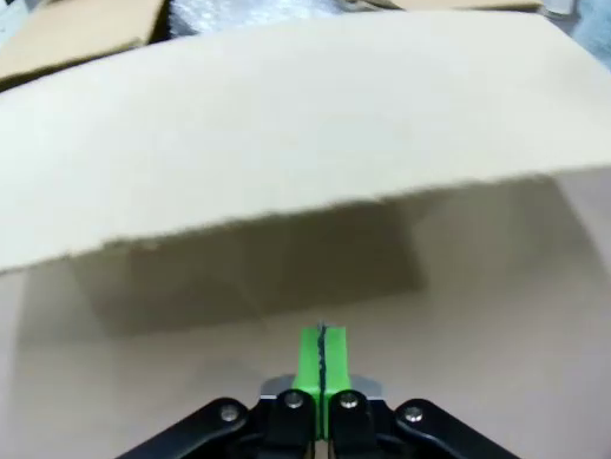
How far away from the viewer does pixel (x=474, y=83) sit (cm)? Leave out the unit. Answer: 15.0
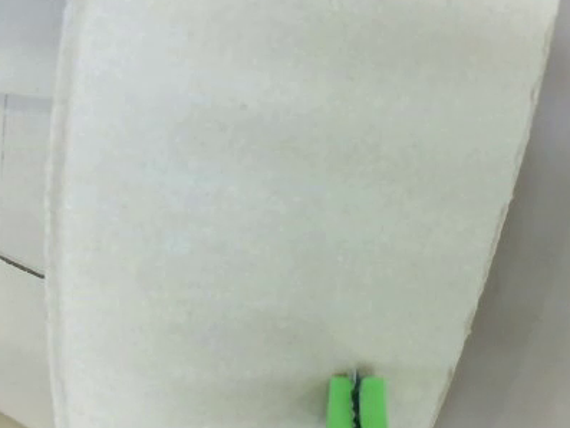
How far away from the viewer does pixel (x=497, y=134) sit (cm)? Leave out the unit. Answer: 12.2
